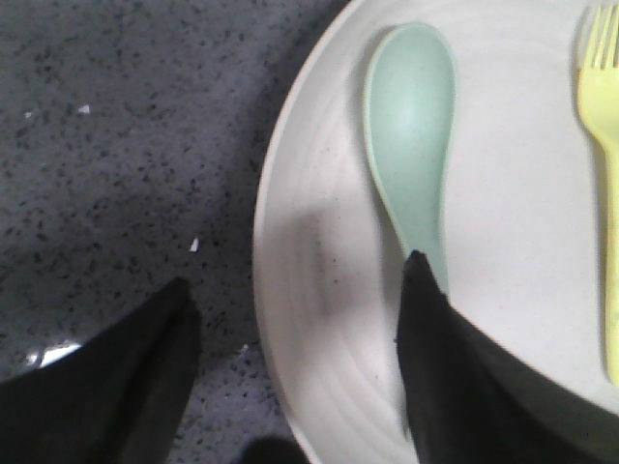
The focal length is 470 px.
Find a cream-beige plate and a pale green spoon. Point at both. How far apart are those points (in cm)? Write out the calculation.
Cream-beige plate: pixel (520, 212), depth ≈ 20.0 cm
Pale green spoon: pixel (409, 92), depth ≈ 16.0 cm
Difference across the image ≈ 6.8 cm
Depth difference = 20.0 − 16.0 = 4.0 cm
Straight-line distance = √(difference across the image² + depth difference²) = √(6.8² + 4.0²) = 7.9 cm
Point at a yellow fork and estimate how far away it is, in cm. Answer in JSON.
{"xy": [598, 79], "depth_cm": 20.0}
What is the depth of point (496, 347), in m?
0.09
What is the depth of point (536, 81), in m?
0.20
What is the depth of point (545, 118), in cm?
20.5
